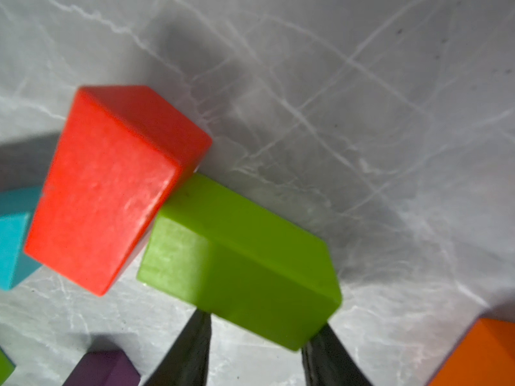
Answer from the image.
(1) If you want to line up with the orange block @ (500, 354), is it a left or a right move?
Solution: Right.
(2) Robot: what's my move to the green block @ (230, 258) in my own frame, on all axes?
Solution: 0.2 in left, 1.6 in up, 0.5 in back.
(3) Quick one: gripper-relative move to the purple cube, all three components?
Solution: 3.5 in left, 2.5 in down, 0.4 in forward.
